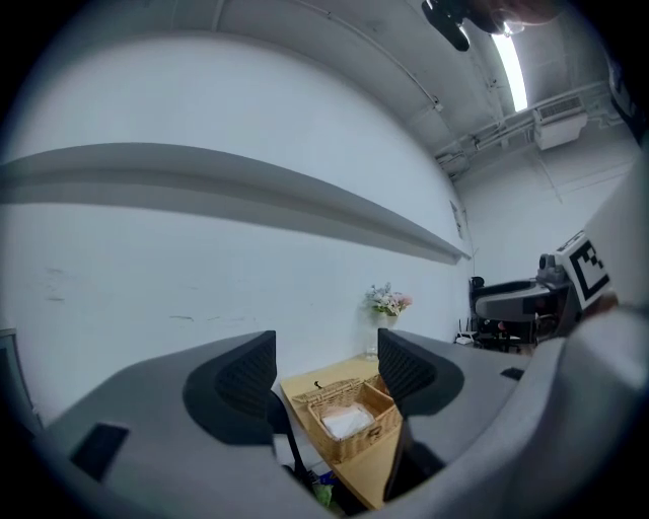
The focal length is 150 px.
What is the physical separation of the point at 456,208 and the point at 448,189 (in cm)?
33.3

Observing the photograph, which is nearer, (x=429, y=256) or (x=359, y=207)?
(x=359, y=207)

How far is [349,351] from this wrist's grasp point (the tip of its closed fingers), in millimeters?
673

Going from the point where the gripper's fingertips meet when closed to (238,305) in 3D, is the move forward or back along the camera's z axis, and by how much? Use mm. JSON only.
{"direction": "forward", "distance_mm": 352}

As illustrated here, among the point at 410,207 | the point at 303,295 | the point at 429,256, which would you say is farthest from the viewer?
the point at 429,256

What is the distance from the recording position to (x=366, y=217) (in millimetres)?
844

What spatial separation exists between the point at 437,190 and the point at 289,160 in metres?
1.753

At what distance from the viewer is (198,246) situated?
0.424 m

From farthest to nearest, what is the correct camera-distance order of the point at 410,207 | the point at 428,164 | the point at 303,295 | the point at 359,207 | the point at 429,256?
the point at 428,164, the point at 429,256, the point at 410,207, the point at 359,207, the point at 303,295

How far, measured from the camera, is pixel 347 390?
0.317 m

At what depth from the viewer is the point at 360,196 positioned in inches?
25.30

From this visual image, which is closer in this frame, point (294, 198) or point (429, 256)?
point (294, 198)

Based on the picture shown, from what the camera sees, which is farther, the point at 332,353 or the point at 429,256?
the point at 429,256

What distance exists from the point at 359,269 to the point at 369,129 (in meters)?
0.996

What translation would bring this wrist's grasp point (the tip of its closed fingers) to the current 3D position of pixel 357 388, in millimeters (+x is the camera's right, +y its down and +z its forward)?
(73, 301, 222)

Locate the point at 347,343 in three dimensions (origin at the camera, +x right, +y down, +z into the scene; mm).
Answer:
(94, 400, 653)

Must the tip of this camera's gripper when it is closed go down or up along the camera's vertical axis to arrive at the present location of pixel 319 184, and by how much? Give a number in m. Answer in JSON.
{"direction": "up", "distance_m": 0.337}

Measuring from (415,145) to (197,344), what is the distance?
2430 mm

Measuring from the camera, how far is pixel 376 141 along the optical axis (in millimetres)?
887

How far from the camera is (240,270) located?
0.488 metres

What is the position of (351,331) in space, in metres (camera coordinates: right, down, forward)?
(0.114, 0.354, 0.676)

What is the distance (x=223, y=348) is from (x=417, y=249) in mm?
1380

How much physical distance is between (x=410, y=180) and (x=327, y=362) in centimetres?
129.8

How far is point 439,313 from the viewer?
124.9 centimetres

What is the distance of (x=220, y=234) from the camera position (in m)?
0.471

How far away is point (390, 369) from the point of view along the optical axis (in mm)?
70

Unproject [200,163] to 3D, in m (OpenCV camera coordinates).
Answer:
(-0.434, -0.321, 0.384)
